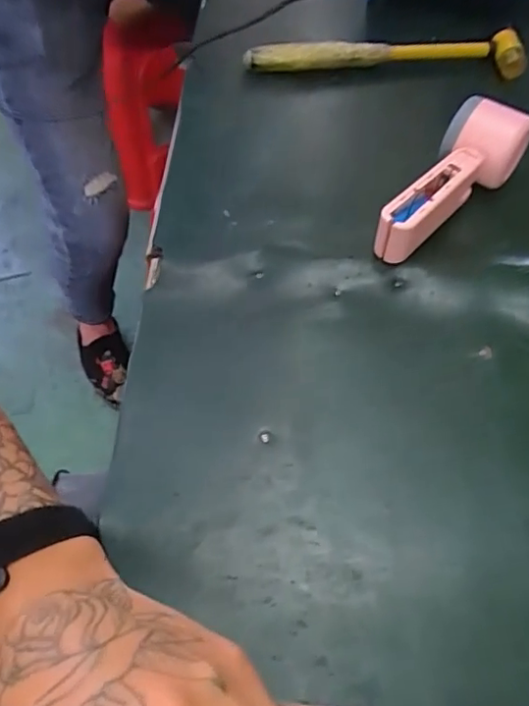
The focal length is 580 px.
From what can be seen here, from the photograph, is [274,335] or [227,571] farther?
[274,335]

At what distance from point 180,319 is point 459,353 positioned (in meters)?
0.195

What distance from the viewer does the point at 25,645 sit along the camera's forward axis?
21.4 centimetres

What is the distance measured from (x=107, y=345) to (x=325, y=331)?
83.5cm

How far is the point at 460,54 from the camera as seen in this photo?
557 millimetres

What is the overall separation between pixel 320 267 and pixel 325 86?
0.781 feet

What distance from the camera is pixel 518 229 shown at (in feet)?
1.478

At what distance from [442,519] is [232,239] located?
26.3cm

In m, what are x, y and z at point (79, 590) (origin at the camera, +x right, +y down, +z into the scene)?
(-0.076, 0.098, 0.237)

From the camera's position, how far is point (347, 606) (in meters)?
0.308

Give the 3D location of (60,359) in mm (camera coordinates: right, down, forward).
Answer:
(-431, 15, 1213)

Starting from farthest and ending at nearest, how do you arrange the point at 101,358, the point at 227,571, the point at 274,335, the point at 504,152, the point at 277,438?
the point at 101,358 → the point at 504,152 → the point at 274,335 → the point at 277,438 → the point at 227,571

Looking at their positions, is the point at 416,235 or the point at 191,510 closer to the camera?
the point at 191,510

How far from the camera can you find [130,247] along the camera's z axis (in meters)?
1.384

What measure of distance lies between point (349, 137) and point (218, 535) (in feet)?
1.452

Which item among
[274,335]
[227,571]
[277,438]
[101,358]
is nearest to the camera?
[227,571]

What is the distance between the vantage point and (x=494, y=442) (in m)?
0.362

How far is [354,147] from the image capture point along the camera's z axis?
0.612 m

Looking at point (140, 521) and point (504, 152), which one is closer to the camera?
point (140, 521)

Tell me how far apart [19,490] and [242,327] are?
0.188 m

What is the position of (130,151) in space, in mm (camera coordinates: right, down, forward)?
(-319, -477, 1367)

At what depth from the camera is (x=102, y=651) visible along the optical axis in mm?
205

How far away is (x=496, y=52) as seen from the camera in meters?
0.553
